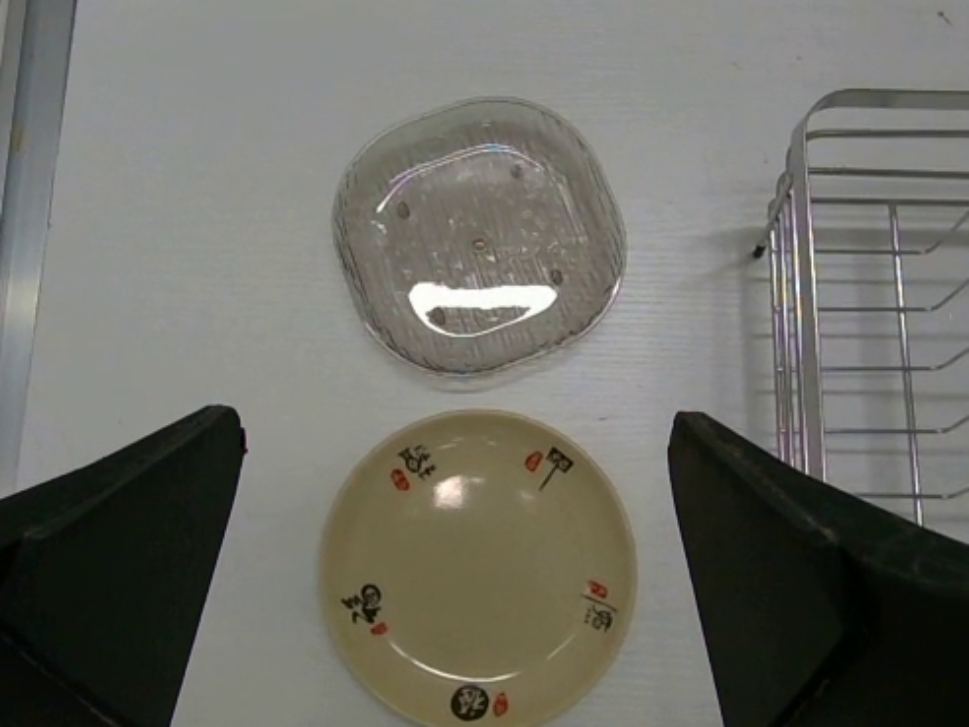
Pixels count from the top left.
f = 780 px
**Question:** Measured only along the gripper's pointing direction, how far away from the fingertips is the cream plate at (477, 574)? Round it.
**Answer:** Along the tool axis, the cream plate at (477, 574) sits beyond the tool tip by 7 centimetres.

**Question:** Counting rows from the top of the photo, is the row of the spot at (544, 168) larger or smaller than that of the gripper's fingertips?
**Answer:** The row number is smaller for the spot at (544, 168).

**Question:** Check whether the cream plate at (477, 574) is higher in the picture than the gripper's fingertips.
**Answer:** No.

